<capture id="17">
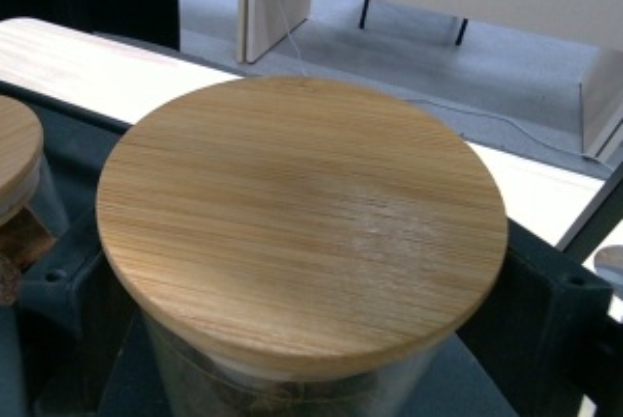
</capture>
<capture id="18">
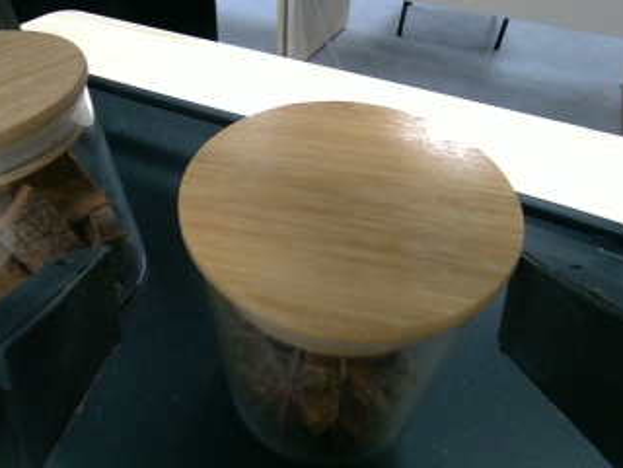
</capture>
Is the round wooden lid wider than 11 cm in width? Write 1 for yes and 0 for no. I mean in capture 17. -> 0
